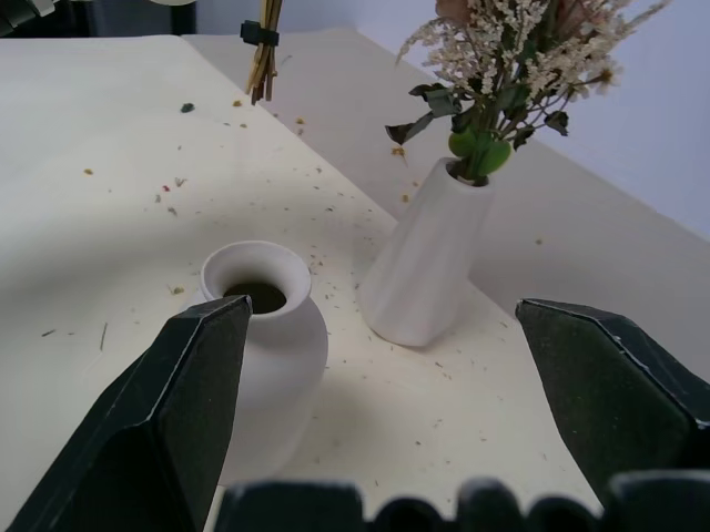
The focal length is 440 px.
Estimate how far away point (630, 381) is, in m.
0.067
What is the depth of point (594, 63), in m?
0.231
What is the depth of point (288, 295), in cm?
19.9
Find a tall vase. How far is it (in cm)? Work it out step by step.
Position in the image: (411, 290)
Edges: (392, 233), (467, 278)
Size in pixels = √((467 − 392)² + (278 − 233)²) = 87 px
Real size ≈ 6.0 cm
Distance = focal length × real size ÷ size in pixels = 440 × 6.0 ÷ 87 = 30.3 cm
